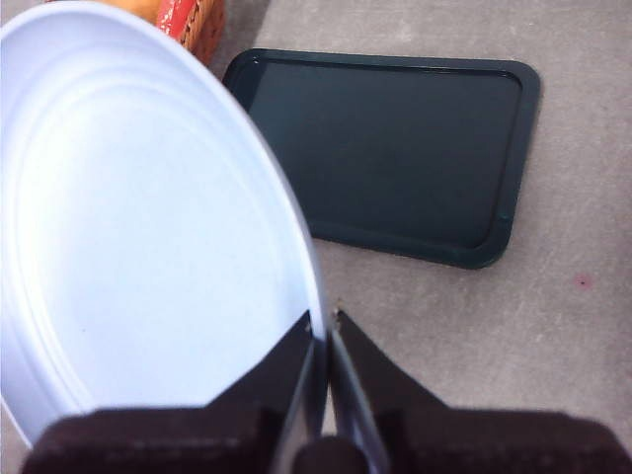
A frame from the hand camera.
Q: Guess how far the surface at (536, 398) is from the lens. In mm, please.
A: 268 millimetres
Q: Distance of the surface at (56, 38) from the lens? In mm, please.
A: 148 millimetres
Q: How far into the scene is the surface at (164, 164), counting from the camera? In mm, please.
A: 160 millimetres
